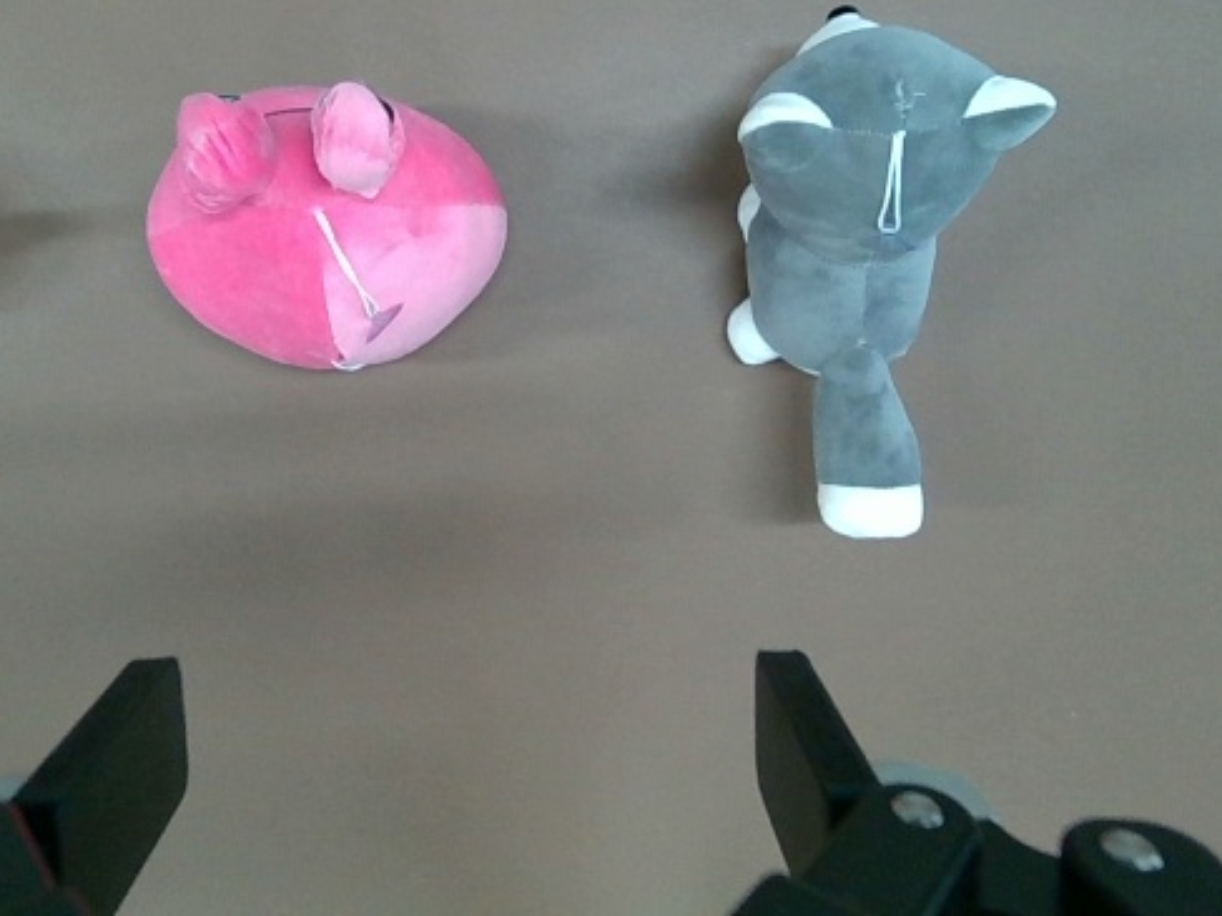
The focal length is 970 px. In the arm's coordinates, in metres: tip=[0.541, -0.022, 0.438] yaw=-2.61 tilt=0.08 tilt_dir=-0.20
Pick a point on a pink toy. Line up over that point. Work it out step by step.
Pink toy: at (324, 227)
Where the gripper would land: (555, 368)
Error right in the picture ~ -0.101 m
Error up in the picture ~ 0.085 m
Picture right, in the arm's axes = (cos(yaw), sin(yaw)) = (cos(-2.61), sin(-2.61)) = (-0.862, -0.507)
Picture up, in the arm's axes = (-sin(yaw), cos(yaw)) = (0.507, -0.862)
Move = error right * picture right + error up * picture up = -0.101 * (-0.862, -0.507) + 0.085 * (0.507, -0.862) = (0.130, -0.022) m
Goal = tip + move = (0.541, -0.022) + (0.130, -0.022) = (0.671, -0.044) m
Length of the move = sqrt(0.130**2 + (-0.022)**2) = 0.132 m
Lined up before moving (within 0.02 m)? 0.132 >= 0.02, so no
